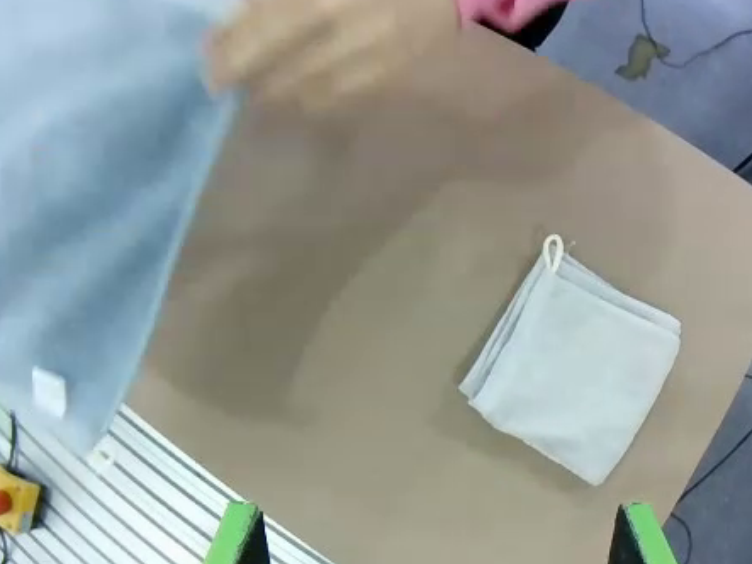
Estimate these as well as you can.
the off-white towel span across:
17 centimeters
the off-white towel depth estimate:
59 centimeters
